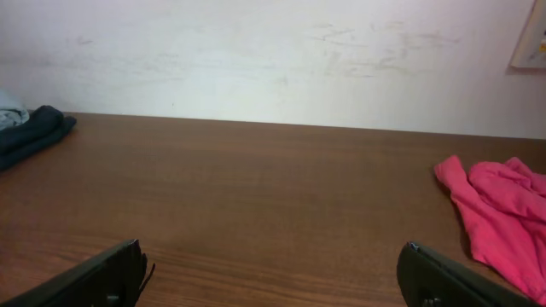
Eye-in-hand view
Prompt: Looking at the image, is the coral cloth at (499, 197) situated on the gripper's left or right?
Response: Right.

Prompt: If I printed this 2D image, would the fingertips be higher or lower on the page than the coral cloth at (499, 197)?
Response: Lower.

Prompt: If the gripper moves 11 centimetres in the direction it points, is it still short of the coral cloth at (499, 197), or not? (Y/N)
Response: Y.

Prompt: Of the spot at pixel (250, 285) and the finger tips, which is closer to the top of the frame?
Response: The finger tips.

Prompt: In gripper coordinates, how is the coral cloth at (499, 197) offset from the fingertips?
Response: Right by 30.0 centimetres, down by 13.2 centimetres and forward by 23.4 centimetres.

